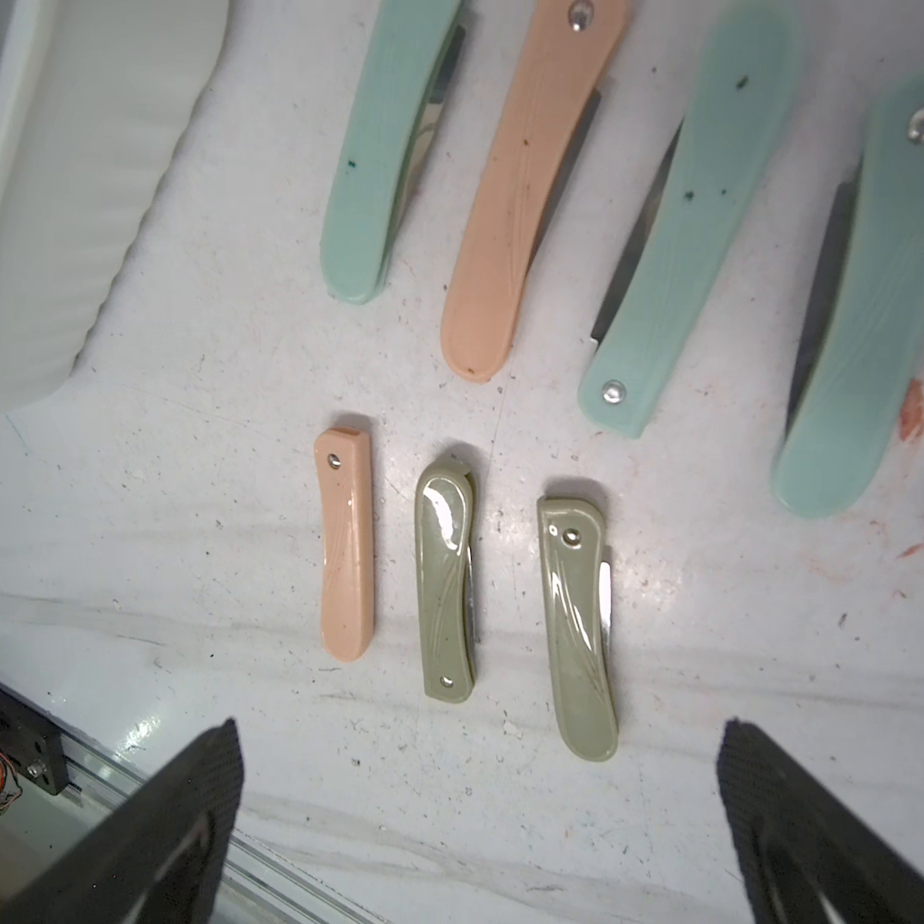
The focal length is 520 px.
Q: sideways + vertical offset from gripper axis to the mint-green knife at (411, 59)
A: 2 centimetres left and 12 centimetres up
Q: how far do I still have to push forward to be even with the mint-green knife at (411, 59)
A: 10 centimetres
